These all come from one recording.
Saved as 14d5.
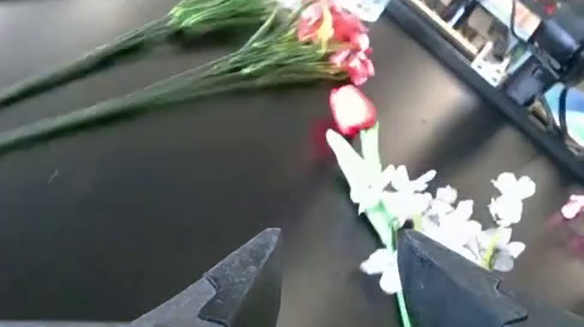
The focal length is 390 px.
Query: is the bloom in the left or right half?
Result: right
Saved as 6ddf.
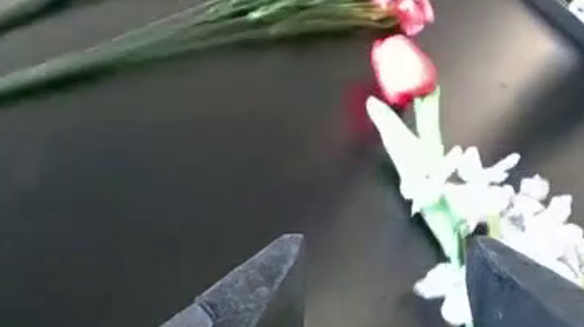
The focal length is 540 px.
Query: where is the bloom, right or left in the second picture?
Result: right
